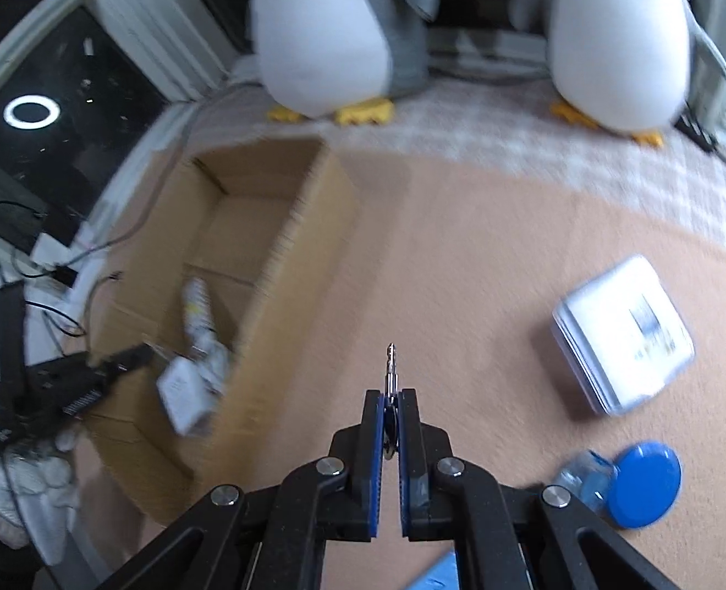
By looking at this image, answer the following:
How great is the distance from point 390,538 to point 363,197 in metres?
0.240

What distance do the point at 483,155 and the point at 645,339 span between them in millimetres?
181

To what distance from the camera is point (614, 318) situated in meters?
0.142

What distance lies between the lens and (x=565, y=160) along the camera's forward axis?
0.215 metres

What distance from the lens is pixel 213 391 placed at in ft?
0.706

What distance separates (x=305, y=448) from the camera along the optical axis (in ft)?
0.650

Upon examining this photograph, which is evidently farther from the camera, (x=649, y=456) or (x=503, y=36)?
(x=503, y=36)

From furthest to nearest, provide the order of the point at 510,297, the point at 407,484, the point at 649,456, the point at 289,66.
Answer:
the point at 289,66 > the point at 510,297 > the point at 649,456 > the point at 407,484

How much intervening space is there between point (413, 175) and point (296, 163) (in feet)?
0.296

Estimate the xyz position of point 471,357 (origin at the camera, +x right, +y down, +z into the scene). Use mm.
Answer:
(62, 36, 186)

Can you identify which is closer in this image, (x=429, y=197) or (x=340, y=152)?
(x=429, y=197)

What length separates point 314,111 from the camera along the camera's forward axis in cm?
30.9

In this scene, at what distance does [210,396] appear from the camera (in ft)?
0.695

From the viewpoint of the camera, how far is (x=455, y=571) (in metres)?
0.134

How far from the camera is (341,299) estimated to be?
0.230 metres

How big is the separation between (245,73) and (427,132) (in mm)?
397

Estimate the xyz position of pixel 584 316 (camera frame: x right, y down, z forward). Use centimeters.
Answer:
(11.5, 1.0, 14.9)

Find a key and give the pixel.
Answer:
(391, 368)
